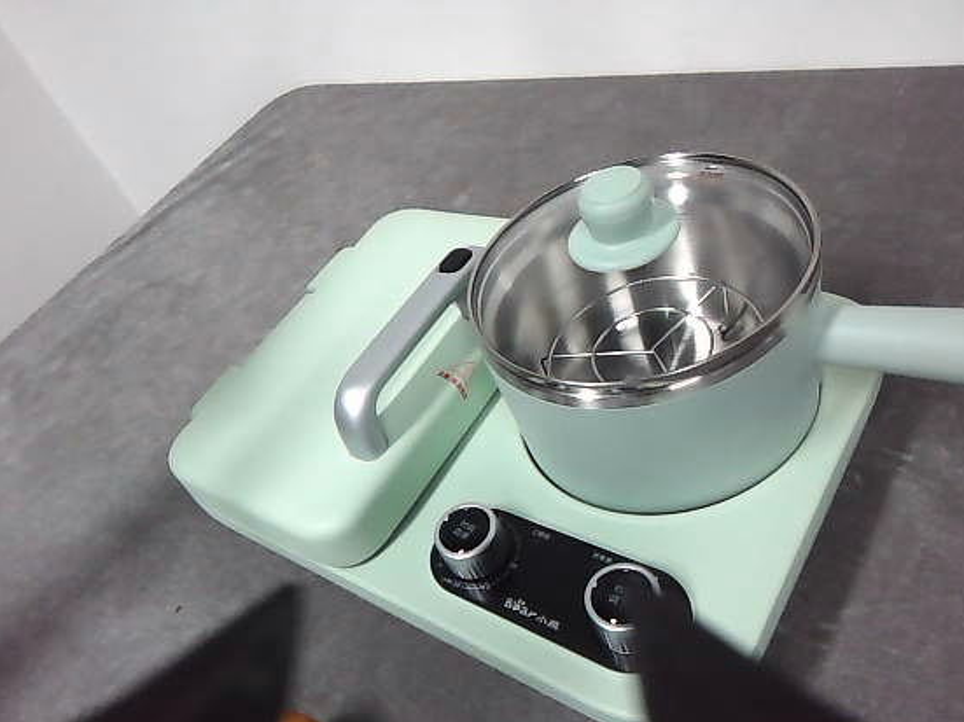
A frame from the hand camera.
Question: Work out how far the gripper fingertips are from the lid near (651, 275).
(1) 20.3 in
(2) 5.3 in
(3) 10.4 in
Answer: (3)

